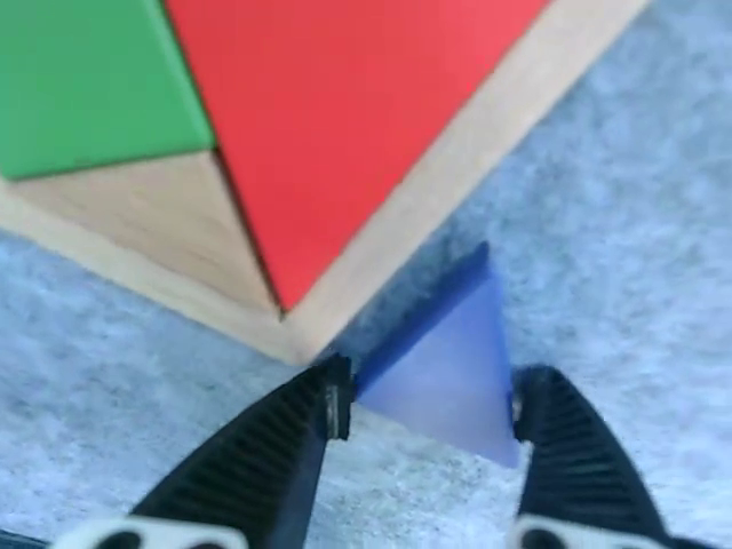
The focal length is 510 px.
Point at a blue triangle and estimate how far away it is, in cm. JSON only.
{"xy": [440, 367], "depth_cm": 9.9}
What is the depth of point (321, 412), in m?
0.105
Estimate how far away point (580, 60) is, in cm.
6.1
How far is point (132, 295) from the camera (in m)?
0.105
